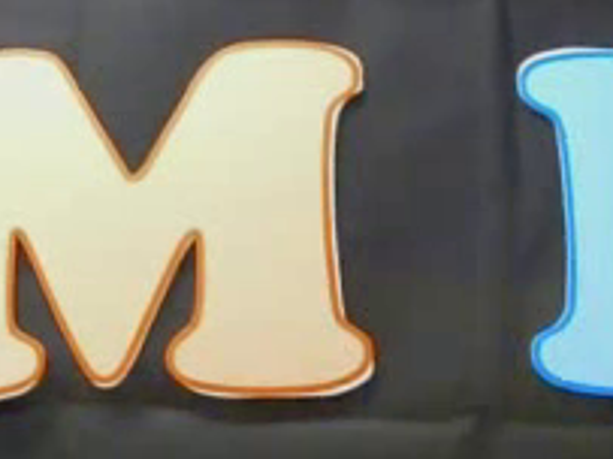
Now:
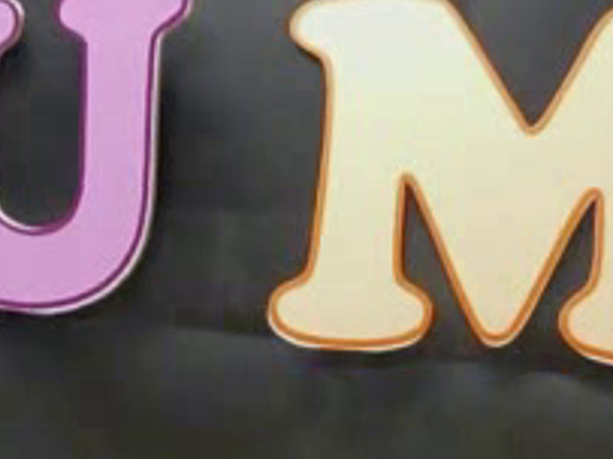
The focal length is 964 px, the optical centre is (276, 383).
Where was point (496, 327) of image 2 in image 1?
[106, 369]
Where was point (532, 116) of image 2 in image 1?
[134, 163]
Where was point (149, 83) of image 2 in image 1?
out of view
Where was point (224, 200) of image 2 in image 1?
out of view
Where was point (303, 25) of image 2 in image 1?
out of view
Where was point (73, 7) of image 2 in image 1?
out of view
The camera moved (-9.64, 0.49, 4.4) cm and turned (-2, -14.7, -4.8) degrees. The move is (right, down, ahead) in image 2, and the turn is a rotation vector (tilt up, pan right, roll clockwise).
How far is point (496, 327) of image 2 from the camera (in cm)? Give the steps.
In image 1: (106, 369)
Lens distortion: too large to triangulate
Estimated depth ~ 67.3 cm
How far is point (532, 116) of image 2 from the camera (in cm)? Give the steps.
In image 1: (134, 163)
Lens distortion: too large to triangulate
Estimated depth ~ 68.6 cm
